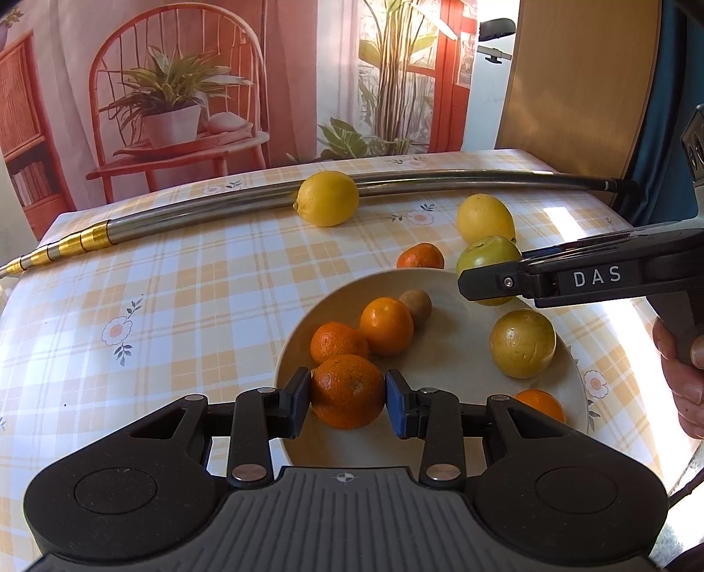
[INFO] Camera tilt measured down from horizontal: 43°
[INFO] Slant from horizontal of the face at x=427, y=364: 3°
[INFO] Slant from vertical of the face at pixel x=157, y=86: 1°
